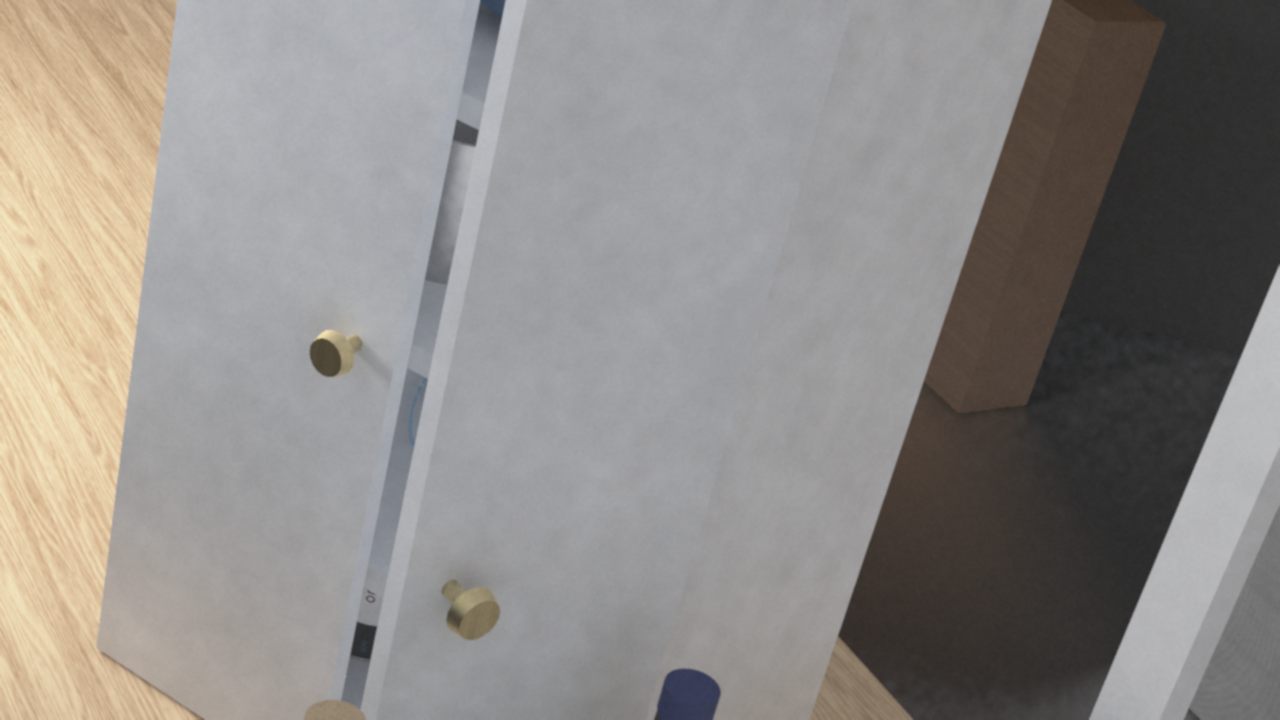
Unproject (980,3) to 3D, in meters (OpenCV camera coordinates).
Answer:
(0.190, -0.199, 1.205)

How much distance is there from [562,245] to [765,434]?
0.26 metres

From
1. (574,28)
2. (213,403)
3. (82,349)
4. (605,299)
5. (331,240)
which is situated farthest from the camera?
(82,349)

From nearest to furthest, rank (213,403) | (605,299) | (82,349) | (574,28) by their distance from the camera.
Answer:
(574,28), (605,299), (213,403), (82,349)

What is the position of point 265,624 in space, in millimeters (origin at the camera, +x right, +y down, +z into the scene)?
(-241, 170, 1389)

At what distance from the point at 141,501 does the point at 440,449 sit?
0.46m

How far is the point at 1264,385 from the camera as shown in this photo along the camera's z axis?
7.560 feet

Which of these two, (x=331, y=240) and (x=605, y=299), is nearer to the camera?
(x=605, y=299)

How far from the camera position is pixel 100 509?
163.1 cm

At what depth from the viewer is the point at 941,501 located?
10.721 ft

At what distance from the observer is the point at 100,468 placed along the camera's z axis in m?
1.68

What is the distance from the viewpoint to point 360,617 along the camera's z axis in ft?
4.92

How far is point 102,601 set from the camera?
1.47m

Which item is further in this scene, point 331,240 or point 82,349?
point 82,349

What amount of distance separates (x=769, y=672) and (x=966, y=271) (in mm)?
2097

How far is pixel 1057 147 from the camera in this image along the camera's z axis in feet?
10.77

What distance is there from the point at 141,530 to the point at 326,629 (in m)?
0.16

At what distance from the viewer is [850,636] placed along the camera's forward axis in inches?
114.65

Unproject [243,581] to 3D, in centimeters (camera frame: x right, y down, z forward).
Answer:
(-25.5, 14.2, 138.7)

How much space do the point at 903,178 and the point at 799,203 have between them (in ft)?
0.46

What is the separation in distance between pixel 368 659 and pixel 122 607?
0.571 feet

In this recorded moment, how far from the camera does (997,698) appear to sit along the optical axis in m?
2.87
